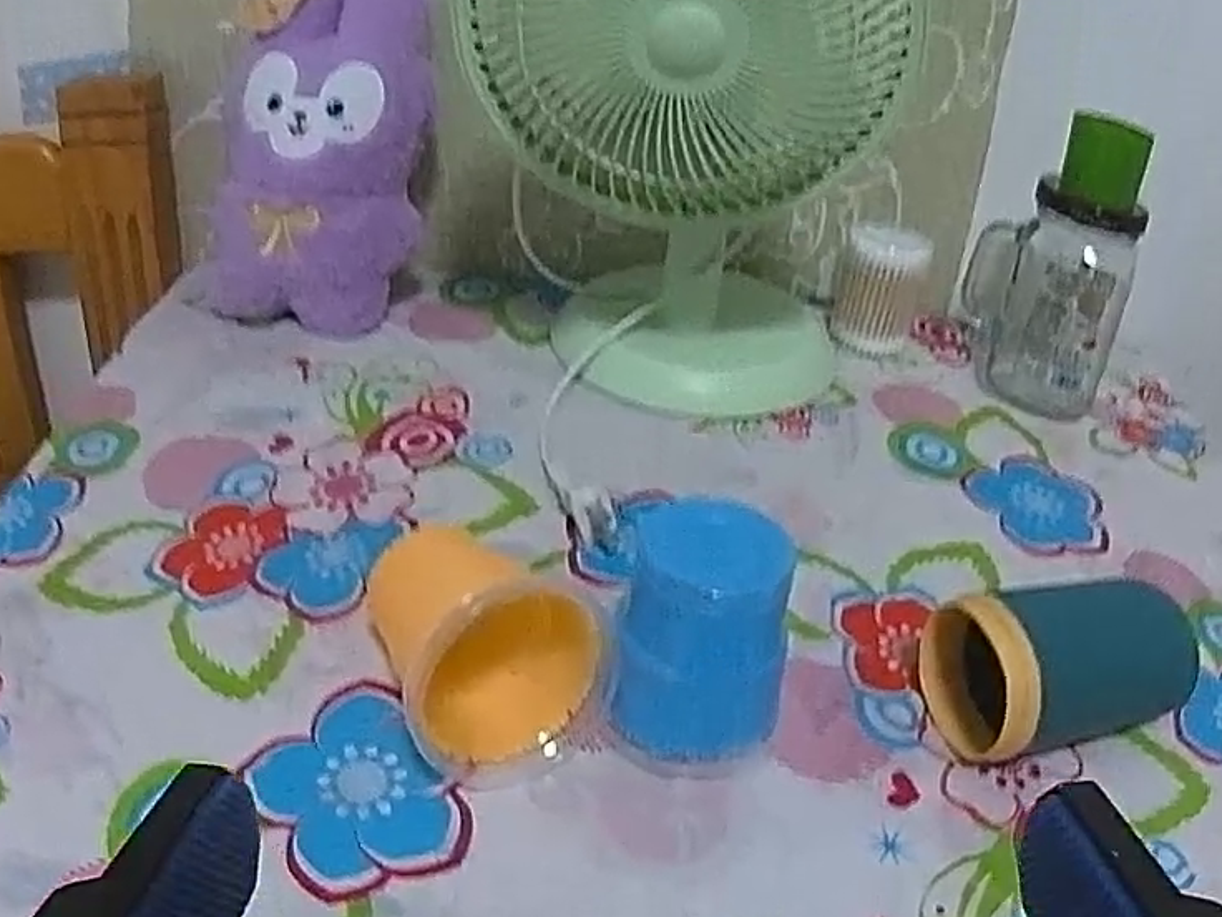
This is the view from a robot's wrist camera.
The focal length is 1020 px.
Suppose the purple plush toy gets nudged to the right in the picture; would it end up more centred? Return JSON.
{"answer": "yes"}
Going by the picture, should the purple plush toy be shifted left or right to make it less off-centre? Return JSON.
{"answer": "right"}
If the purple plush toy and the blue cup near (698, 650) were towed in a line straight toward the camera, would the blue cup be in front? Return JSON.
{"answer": "yes"}
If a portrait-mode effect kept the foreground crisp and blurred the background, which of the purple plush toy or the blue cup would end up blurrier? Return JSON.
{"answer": "the purple plush toy"}
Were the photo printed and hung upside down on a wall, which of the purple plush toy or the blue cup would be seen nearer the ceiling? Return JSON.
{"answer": "the blue cup"}
